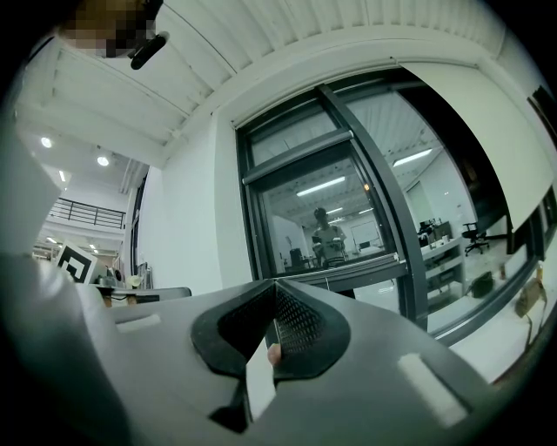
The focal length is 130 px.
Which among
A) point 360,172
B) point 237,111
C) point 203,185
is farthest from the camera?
point 237,111

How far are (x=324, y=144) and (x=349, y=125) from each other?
19.6 centimetres

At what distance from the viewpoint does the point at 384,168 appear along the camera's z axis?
49.2 centimetres

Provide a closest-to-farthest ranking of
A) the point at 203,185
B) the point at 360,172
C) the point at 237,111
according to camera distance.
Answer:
the point at 360,172 → the point at 203,185 → the point at 237,111

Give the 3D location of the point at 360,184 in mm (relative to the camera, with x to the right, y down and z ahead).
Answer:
(435, -171, 618)

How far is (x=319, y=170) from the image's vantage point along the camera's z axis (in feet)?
2.417

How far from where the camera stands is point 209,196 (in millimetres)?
696

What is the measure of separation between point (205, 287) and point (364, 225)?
89.6 centimetres

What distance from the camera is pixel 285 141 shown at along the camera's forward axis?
0.975 metres

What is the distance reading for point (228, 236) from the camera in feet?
2.247

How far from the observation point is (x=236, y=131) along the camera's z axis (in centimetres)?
107.1

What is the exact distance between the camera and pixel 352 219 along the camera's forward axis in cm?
61.9

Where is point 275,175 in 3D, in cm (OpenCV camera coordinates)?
(-2.1, -26.8, 83.2)

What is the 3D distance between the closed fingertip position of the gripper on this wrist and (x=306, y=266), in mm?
650

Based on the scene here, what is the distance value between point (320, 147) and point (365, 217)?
0.448 meters

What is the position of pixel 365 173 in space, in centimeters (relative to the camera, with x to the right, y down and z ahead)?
(43.0, -21.3, 56.7)

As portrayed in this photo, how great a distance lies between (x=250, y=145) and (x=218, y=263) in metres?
1.070

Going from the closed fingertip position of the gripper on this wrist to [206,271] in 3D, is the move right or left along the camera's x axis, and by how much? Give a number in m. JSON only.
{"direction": "left", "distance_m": 0.379}

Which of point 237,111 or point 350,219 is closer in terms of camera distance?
point 350,219

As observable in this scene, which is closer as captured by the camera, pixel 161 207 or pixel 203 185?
pixel 203 185

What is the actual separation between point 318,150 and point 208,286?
96.3cm

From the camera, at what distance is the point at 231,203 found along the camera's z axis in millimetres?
790

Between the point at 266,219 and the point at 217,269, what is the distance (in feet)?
1.415

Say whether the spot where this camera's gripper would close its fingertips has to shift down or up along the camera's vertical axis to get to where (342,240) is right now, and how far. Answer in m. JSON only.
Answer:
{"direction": "down", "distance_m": 0.072}

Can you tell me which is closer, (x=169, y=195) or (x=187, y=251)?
(x=187, y=251)

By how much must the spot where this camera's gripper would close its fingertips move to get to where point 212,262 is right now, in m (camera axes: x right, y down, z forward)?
(-0.327, 0.181, 0.497)

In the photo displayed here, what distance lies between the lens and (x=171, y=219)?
3.079ft
